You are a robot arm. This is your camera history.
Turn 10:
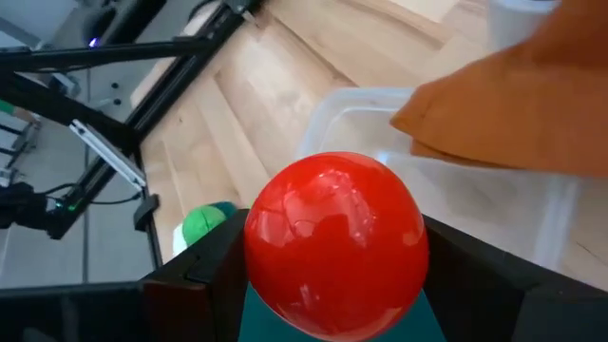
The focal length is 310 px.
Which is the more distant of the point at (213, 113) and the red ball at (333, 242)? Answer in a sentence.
I think the point at (213, 113).
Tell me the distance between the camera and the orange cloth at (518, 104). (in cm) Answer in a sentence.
The orange cloth at (518, 104) sits about 16.0 cm away.
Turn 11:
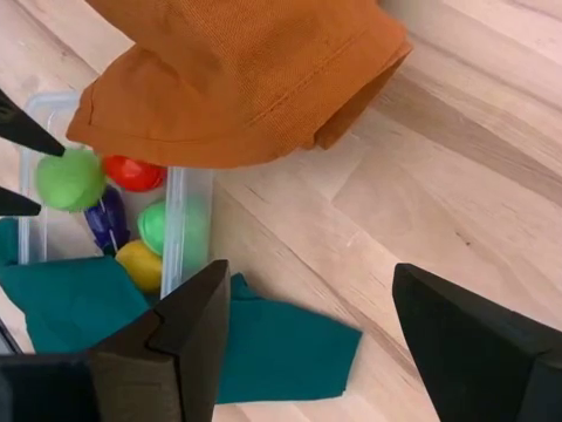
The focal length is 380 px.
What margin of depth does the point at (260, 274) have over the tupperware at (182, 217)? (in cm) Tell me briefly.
4.8 cm, approximately.
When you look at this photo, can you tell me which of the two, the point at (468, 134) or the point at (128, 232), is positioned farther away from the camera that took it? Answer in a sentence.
The point at (128, 232) is further.
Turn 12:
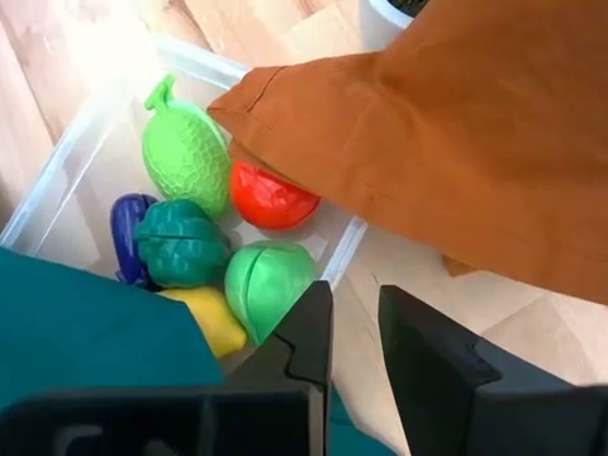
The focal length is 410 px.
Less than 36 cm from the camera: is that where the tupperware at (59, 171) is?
yes
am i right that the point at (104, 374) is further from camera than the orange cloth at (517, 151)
yes
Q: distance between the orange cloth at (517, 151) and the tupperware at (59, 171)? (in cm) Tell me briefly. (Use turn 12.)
Approximately 23.0 cm.
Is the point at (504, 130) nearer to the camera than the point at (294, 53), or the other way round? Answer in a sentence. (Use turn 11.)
The point at (294, 53) is closer to the camera.
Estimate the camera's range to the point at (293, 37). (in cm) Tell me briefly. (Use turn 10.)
42.6 cm.
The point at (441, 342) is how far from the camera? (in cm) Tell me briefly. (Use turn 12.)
Depth: 7.2 cm.
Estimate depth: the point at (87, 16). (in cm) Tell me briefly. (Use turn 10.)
Maybe 80.5 cm.
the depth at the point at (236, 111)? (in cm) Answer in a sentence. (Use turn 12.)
The camera is 20.4 cm from the point at (236, 111).
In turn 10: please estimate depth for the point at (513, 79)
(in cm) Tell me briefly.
Estimated at 16.9 cm.
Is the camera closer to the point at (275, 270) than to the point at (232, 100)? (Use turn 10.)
yes
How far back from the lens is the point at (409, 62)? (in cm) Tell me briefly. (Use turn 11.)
Roughly 24.3 cm.
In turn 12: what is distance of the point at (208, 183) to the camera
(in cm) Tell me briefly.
Looks like 24.2 cm.
